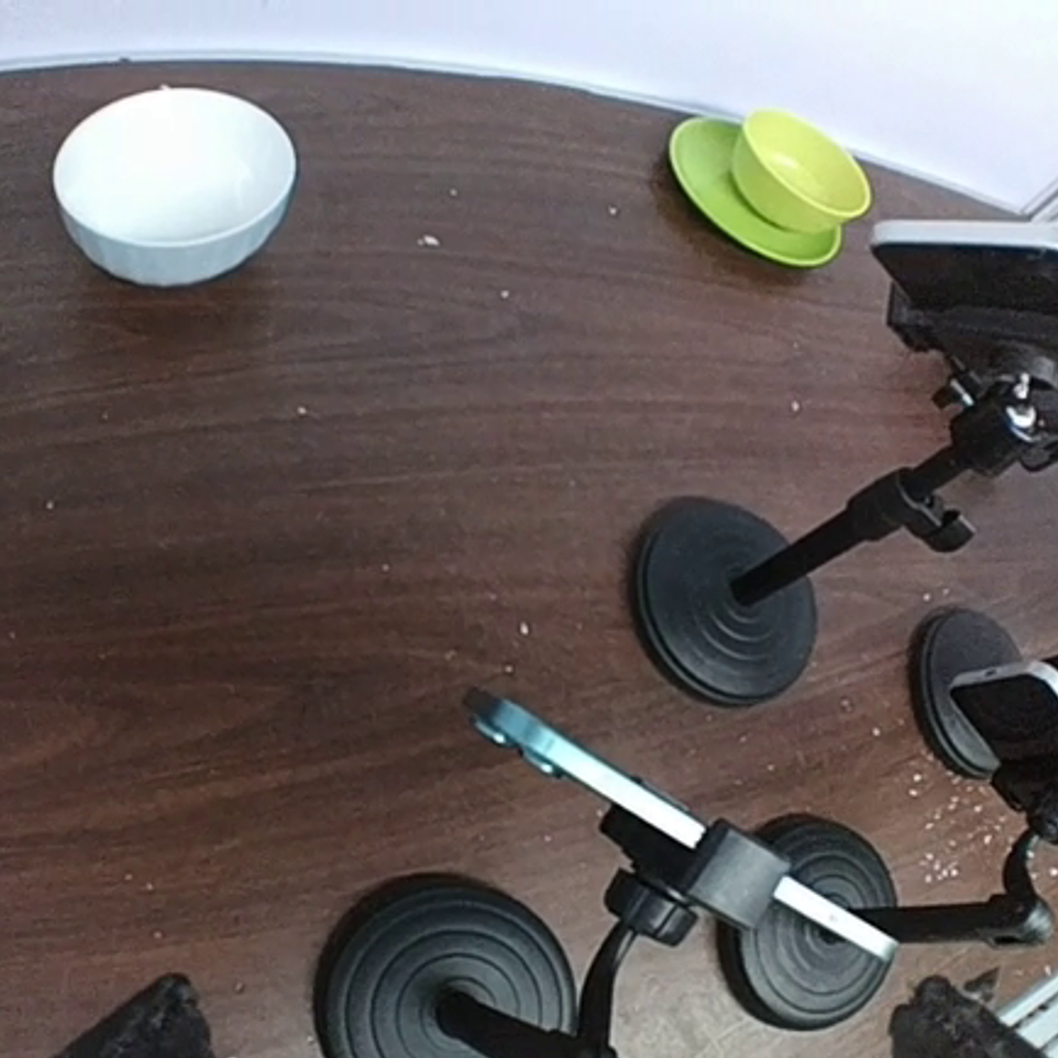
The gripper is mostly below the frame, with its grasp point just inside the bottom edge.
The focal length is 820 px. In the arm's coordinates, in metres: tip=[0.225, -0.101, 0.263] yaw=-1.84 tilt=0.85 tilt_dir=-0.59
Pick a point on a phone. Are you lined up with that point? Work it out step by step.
Phone: pixel (1025, 267)
Where the gripper would land, going straight down: (342, 946)
Error right in the picture ~ 0.149 m
Error up in the picture ~ 0.187 m
Picture right, in the arm's axes = (cos(yaw), sin(yaw)) = (cos(-1.84), sin(-1.84)) = (-0.266, -0.964)
Picture up, in the arm's axes = (-sin(yaw), cos(yaw)) = (0.964, -0.266)
Move = error right * picture right + error up * picture up = 0.149 * (-0.266, -0.964) + 0.187 * (0.964, -0.266) = (0.141, -0.193) m
Goal = tip + move = (0.225, -0.101) + (0.141, -0.193) = (0.366, -0.294) m
Distance to move = sqrt(0.141**2 + (-0.193)**2) = 0.239 m
Lined up (within 0.02 m)? 0.239 >= 0.02, so no
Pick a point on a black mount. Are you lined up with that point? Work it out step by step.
Black mount: pixel (722, 592)
Where the gripper would land, going straight down: (342, 946)
Error right in the picture ~ 0.176 m
Error up in the picture ~ 0.175 m
Picture right, in the arm's axes = (cos(yaw), sin(yaw)) = (cos(-1.84), sin(-1.84)) = (-0.266, -0.964)
Picture up, in the arm's axes = (-sin(yaw), cos(yaw)) = (0.964, -0.266)
Move = error right * picture right + error up * picture up = 0.176 * (-0.266, -0.964) + 0.175 * (0.964, -0.266) = (0.122, -0.216) m
Goal = tip + move = (0.225, -0.101) + (0.122, -0.216) = (0.347, -0.317) m
Distance to move = sqrt(0.122**2 + (-0.216)**2) = 0.248 m
Lined up (within 0.02 m)? 0.248 >= 0.02, so no
